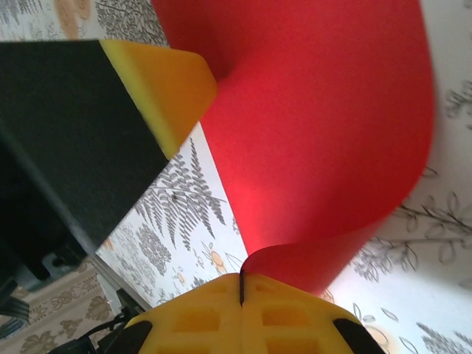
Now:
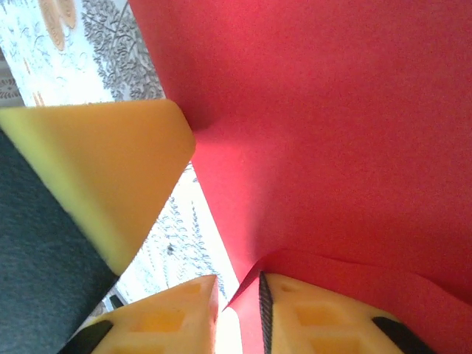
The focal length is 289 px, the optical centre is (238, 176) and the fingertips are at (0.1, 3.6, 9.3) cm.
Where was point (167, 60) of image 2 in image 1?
[178, 25]
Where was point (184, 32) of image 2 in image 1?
out of view
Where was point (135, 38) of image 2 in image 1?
[141, 11]
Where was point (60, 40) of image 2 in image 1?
[74, 32]
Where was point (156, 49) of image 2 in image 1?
[167, 17]
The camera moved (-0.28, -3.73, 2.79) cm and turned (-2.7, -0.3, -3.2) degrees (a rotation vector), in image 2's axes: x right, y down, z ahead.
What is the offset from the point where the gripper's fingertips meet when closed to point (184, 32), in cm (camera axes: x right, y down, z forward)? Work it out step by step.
Match in image 1: out of view, so can't triangulate
Estimated depth: about 8.2 cm
Right of the camera = (x - centre x) * depth / focal length = (184 - 238) * 8.2 / 289 = -1.5 cm
Down from the camera = (y - centre y) * depth / focal length = (32 - 176) * 8.2 / 289 = -4.1 cm
Offset = (right, down, depth) - fingertips = (-1.5, -4.1, 8.2) - (0.1, 3.6, 9.3) = (-1.6, -7.7, -1.1) cm
Between the fingers? no
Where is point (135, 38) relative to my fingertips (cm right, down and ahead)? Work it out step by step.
Match in image 1: (141, 11)
Lens distortion: small
Without the rotation = (141, 11) rotated by (2.7, 0.3, 3.2) degrees = (150, -13)
Shift in y = -13 - 38 = -51 px
Pixels from centre = -13 - 176 = -189 px
Depth = (focal length * move down - pixels from centre * move ahead) / shift = (289 * (-3.73) - (-189) * 2.79) / (-51) = (-1077.97 - (-527.31)) / (-51) = -550.66 / (-51) = 10.8 cm
Right of the camera = (x - centre x) * depth / focal length = (135 - 238) * 10.8 / 289 = -3.8 cm
Down from the camera = (y - centre y) * depth / focal length = (38 - 176) * 10.8 / 289 = -5.2 cm
Offset = (right, down, depth) - fingertips = (-3.8, -5.2, 10.8) - (0.1, 3.6, 9.3) = (-3.9, -8.8, 1.5) cm
Between the fingers? no
